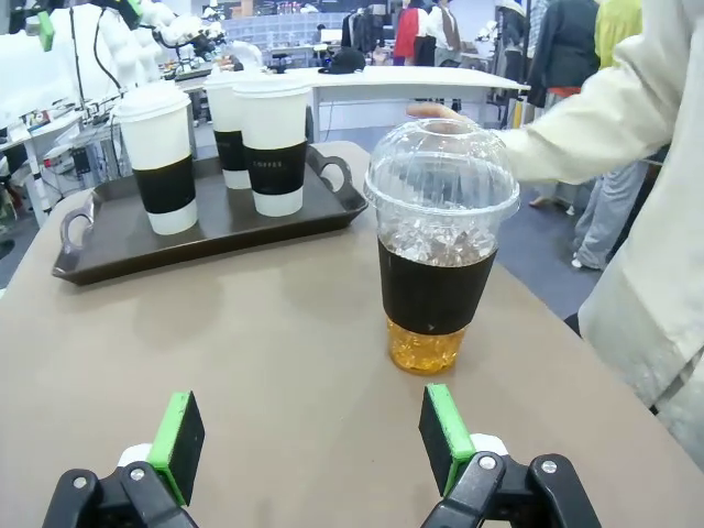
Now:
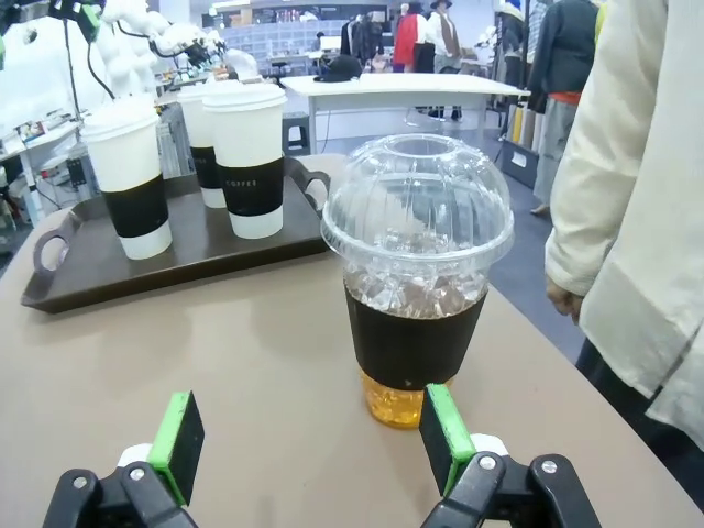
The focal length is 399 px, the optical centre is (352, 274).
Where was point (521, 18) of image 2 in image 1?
[523, 13]
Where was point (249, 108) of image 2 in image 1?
[277, 95]
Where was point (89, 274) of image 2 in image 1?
[117, 249]
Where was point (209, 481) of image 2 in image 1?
[250, 425]
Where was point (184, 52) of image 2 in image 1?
[190, 43]
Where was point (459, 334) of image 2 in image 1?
[473, 286]
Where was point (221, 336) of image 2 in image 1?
[252, 301]
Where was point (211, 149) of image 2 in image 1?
[238, 132]
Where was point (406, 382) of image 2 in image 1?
[429, 326]
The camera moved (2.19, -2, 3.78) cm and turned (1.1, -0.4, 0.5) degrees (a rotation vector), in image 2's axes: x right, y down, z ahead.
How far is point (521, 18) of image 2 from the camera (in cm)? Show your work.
Same point in image 1: (523, 13)
Lens distortion: too large to triangulate
Depth ≈ 313.4 cm
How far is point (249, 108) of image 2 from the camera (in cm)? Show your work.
Same point in image 1: (277, 95)
Lens distortion: too large to triangulate
Depth ≈ 35.7 cm
